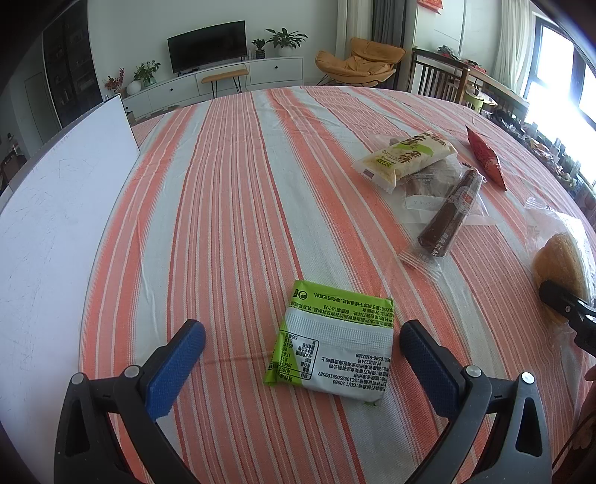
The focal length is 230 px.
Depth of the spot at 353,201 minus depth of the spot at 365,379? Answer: about 8.1 cm
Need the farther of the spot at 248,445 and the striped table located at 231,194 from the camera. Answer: the striped table located at 231,194
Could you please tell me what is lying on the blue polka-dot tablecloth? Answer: The cloth is striped, not polka-dot; snack packets.
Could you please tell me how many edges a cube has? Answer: A cube has twelve edges.
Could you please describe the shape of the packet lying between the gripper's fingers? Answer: Roughly rectangular and flat.
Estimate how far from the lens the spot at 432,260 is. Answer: about 13.6 cm
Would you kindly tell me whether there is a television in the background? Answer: Yes, there is a television in the background.
